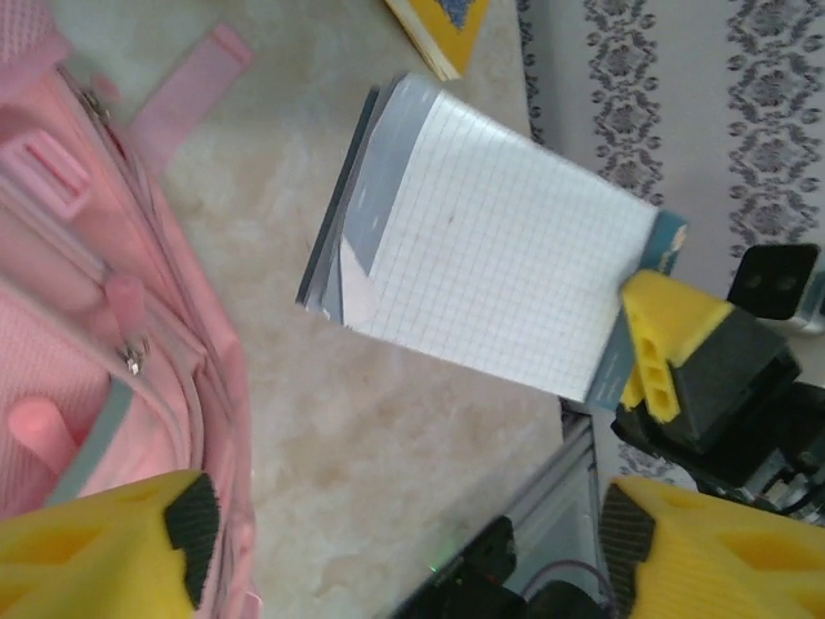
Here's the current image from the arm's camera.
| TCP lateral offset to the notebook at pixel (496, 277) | right by 35 millimetres |
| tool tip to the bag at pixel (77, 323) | 149 millimetres |
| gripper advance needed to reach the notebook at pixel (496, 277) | 117 millimetres |
